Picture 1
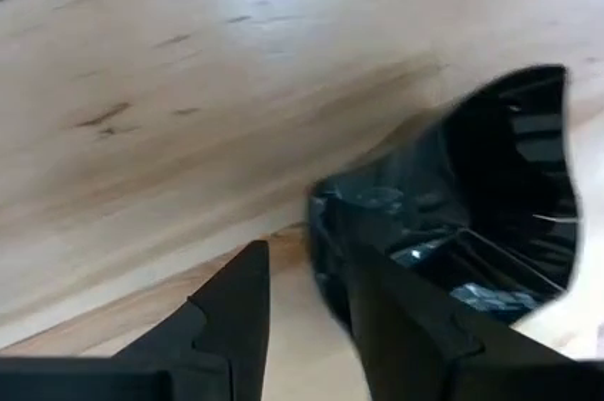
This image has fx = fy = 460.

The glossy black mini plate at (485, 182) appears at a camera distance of 14.6 cm.
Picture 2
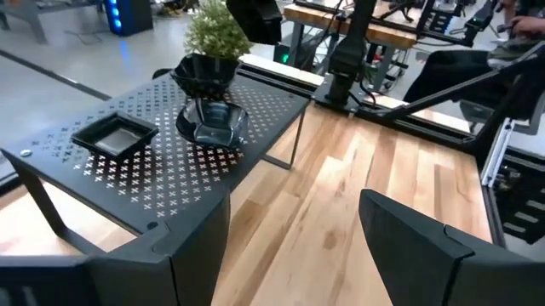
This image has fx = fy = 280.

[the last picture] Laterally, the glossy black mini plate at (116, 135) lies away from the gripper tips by 19.0 cm to the left.
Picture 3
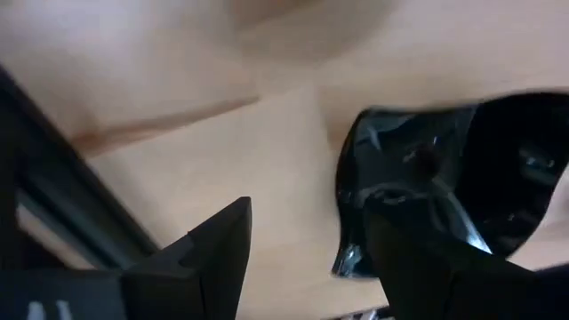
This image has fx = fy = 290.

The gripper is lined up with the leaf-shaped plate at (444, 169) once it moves 5.8 cm to the right and 1.1 cm up.
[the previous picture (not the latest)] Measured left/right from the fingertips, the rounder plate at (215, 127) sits 8.0 cm to the left.
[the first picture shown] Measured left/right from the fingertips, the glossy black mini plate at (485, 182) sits 5.7 cm to the right.
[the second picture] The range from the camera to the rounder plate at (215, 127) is 32.2 cm.
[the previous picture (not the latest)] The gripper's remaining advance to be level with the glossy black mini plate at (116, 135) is 20.2 cm.
